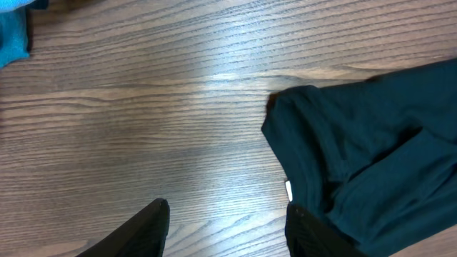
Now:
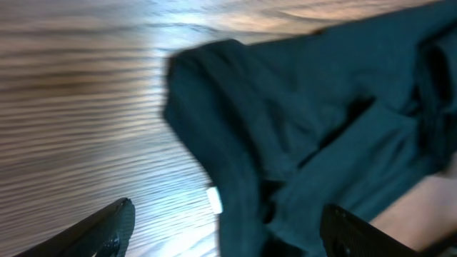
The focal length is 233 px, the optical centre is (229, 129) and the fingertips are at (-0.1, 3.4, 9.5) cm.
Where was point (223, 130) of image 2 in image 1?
[299, 143]
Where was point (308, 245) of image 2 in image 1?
[359, 236]
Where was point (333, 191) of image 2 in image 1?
[382, 198]
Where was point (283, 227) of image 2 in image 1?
[338, 218]
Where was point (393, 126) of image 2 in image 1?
[443, 152]
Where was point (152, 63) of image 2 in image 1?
[261, 98]
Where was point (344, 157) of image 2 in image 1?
[394, 173]
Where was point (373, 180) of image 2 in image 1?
[423, 196]
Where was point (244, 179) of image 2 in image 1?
[312, 178]
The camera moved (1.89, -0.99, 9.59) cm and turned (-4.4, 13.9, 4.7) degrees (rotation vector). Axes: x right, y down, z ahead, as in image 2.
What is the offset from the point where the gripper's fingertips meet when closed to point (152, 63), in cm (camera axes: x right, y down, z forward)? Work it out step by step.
Match in image 1: (261, 98)
Lens distortion: small
With the camera's turn undone = (261, 98) rotated by (4.4, -13.9, -4.7) degrees = (201, 79)
Disparity in x = 201 - 152 = 49 px
Pixels from centre = 201 - 229 = -28 px
Depth = (focal length * move right - pixels from centre * move ahead) / disparity = (233 * 1.89 - (-28) * 9.59) / 49 = (440.37 - (-268.52)) / 49 = 708.89 / 49 = 14.5 cm
Right of the camera = (x - centre x) * depth / focal length = (152 - 229) * 14.5 / 233 = -4.8 cm
Down from the camera = (y - centre y) * depth / focal length = (63 - 129) * 14.5 / 233 = -4.1 cm
From the fingertips = (right, down, depth) - fingertips = (-4.8, -4.1, 14.5) - (-0.1, 3.4, 9.5) = (-4.7, -7.5, 5.0) cm
Would the fingertips close on that exact spot? no
